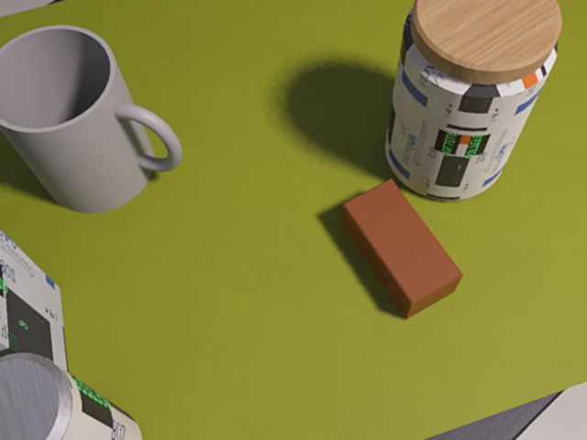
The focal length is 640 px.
Q: Estimate the camera's range to the block at pixel x=400, y=248. (in metres) No need to be exact.
A: About 0.41m.
Q: How far apart are the jar at pixel x=466, y=90 and the block at pixel x=400, y=248 in real space, point to point? (in metres) No need to be exact.
A: Just about 0.11m.
Q: Please give distance of the mug at pixel x=89, y=144 from the surface at x=391, y=209. (in metres) No need to be exact.
A: approx 0.20m
Q: Let me check the distance from the surface at x=79, y=398 to the surface at x=469, y=53. (in metres) No need to be exact.
A: Around 0.26m.
Q: How far is the surface at x=469, y=53 from me, looking through this camera? (in metres) No need to be exact.
A: The camera is 0.34m from the surface at x=469, y=53.
